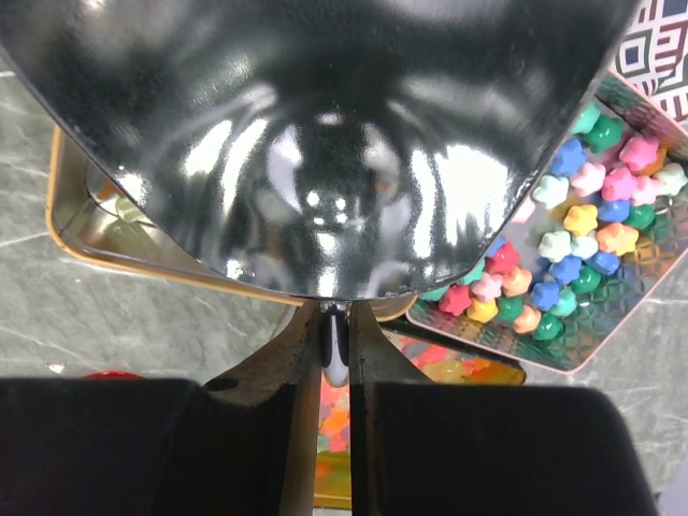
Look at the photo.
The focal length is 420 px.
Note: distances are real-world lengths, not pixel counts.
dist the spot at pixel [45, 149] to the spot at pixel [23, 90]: 1.1 inches
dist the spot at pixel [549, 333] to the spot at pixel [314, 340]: 11.4 inches
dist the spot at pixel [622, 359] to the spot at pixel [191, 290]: 16.0 inches
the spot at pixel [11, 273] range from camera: 9.3 inches
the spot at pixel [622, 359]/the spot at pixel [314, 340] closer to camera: the spot at pixel [314, 340]
